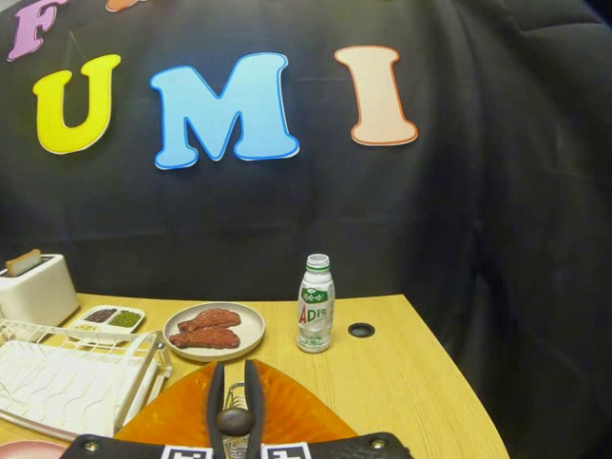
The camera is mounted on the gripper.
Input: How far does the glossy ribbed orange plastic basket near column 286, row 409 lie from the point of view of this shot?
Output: around 0.094 m
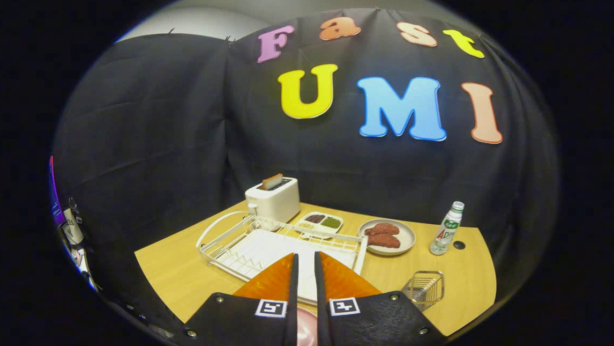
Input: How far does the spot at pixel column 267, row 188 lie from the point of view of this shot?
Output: around 0.611 m
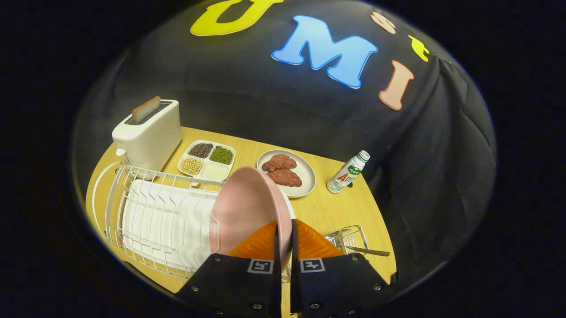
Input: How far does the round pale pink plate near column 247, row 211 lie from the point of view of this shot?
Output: around 0.207 m
